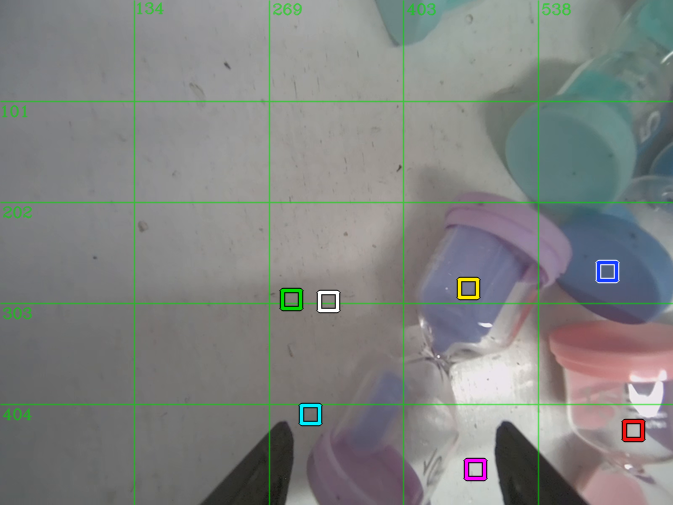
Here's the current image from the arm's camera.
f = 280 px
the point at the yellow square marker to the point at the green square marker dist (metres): 0.069
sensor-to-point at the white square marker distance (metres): 0.120
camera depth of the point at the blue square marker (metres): 0.098
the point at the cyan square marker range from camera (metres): 0.118
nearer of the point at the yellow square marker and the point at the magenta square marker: point at the yellow square marker
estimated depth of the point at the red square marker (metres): 0.091
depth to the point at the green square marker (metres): 0.119
